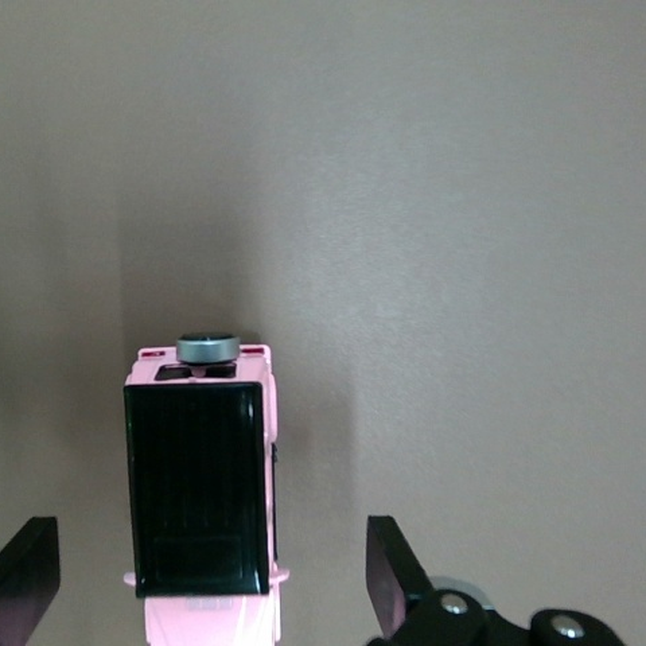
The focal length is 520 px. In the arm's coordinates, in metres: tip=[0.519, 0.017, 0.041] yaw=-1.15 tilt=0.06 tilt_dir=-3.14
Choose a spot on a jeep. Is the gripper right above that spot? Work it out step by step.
Jeep: at (202, 497)
Going straight down, the gripper lands at: (213, 526)
Offset right in the image ≈ -0.003 m
Offset up in the image ≈ 0.011 m
Image right, in the arm's axes = (cos(yaw), sin(yaw)) = (cos(-1.15), sin(-1.15)) = (0.408, -0.913)
Image up, in the arm's axes = (-sin(yaw), cos(yaw)) = (0.913, 0.408)
Move = offset right · image right + offset up · image up = -0.003 · (0.408, -0.913) + 0.011 · (0.913, 0.408) = (0.009, 0.007) m
New position = tip + move = (0.519, 0.017) + (0.009, 0.007) = (0.528, 0.024) m
Length of the move = √(0.009² + 0.007²) = 0.011 m
Lined up (within 0.02 m)? 0.011 < 0.02, so yes
